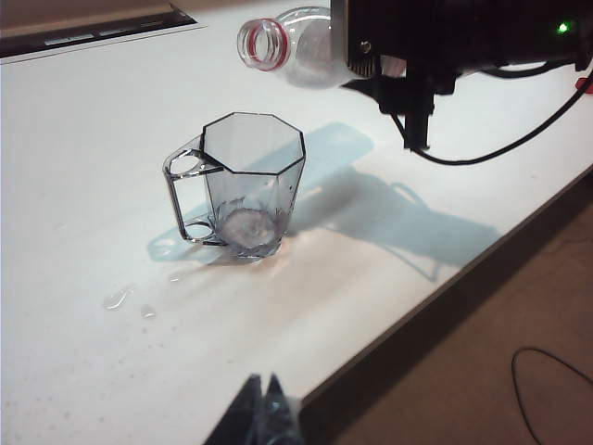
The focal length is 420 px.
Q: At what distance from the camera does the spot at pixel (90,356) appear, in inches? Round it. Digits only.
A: 11
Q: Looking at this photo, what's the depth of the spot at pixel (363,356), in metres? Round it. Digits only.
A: 0.32
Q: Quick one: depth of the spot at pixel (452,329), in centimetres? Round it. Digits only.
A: 109
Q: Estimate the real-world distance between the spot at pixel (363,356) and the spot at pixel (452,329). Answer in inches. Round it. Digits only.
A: 34
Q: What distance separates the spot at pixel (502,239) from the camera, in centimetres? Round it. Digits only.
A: 43
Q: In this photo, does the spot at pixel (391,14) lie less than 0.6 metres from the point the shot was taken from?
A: yes
